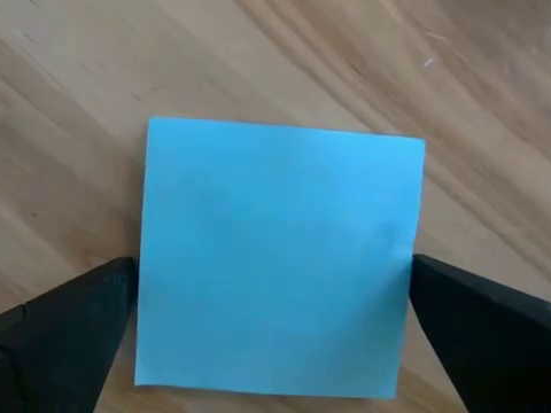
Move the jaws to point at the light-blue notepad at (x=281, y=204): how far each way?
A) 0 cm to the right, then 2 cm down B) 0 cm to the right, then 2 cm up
B)
